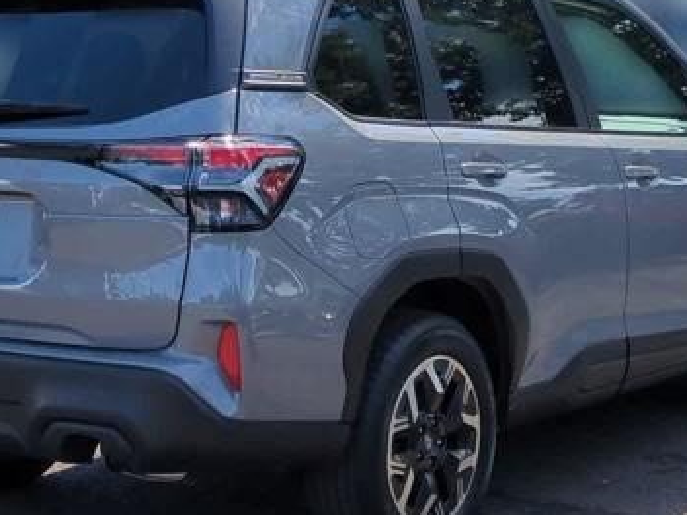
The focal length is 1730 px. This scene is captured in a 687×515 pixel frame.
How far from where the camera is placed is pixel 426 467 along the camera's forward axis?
5.21 m

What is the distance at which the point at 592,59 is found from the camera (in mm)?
6238

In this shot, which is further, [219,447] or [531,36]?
[531,36]

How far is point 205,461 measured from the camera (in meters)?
4.59

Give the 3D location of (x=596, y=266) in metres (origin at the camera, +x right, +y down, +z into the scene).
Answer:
(0.86, 0.03, 5.88)

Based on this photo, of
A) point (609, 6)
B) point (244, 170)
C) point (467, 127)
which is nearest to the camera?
point (244, 170)

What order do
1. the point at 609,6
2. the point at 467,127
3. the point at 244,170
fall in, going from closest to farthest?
the point at 244,170 → the point at 467,127 → the point at 609,6

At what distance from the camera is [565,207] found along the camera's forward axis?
5708 millimetres

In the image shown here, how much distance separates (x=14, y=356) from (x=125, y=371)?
33 cm

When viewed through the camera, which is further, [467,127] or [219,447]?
[467,127]

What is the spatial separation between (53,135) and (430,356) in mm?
1306

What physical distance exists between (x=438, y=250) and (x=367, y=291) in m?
0.35

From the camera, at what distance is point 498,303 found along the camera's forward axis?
214 inches

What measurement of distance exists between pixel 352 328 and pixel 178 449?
621 millimetres

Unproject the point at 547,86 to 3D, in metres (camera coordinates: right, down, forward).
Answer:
(0.69, -0.58, 5.91)

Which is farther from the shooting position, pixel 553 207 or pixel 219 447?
pixel 553 207

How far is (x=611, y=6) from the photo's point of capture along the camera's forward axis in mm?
6474

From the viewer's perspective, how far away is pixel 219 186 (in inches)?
176

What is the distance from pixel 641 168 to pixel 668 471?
1.14 metres

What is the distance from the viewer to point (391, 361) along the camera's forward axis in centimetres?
498

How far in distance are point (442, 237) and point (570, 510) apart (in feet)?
4.35

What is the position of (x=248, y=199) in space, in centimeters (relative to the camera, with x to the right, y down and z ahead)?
(-25, -15, 451)

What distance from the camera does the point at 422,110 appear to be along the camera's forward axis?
17.2 feet
